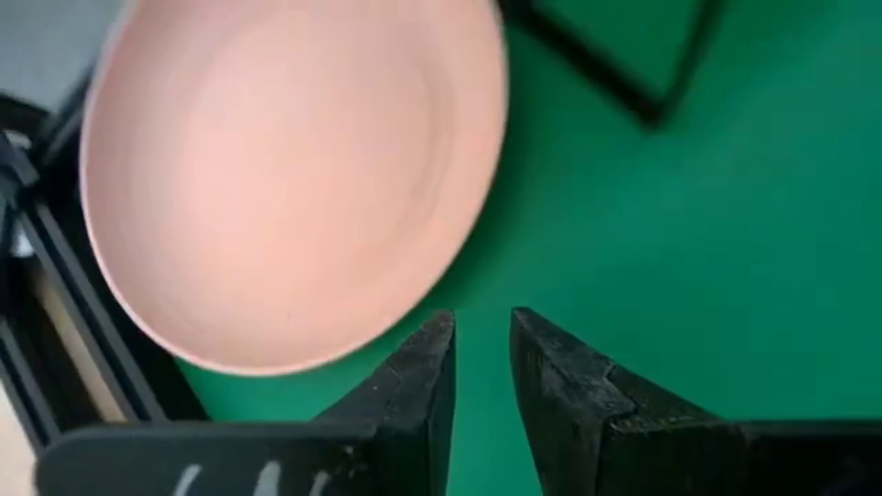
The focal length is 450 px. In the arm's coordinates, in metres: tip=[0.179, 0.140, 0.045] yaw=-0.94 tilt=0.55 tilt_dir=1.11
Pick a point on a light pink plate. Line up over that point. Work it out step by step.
Light pink plate: at (283, 174)
Spot straight below the gripper: (517, 323)
Offset right in the picture ≈ -0.107 m
Offset up in the picture ≈ 0.069 m
Picture right, in the arm's axes = (cos(yaw), sin(yaw)) = (cos(-0.94), sin(-0.94)) = (0.590, -0.808)
Picture up, in the arm's axes = (-sin(yaw), cos(yaw)) = (0.808, 0.590)
Move = offset right × picture right + offset up × picture up = -0.107 × (0.590, -0.808) + 0.069 × (0.808, 0.590) = (-0.007, 0.127) m
Goal = tip + move = (0.179, 0.140) + (-0.007, 0.127) = (0.172, 0.267) m
Length of the move = √((-0.007)² + 0.127²) = 0.127 m
Lined up to begin with (within 0.02 m)? 0.127 ≥ 0.02, so no
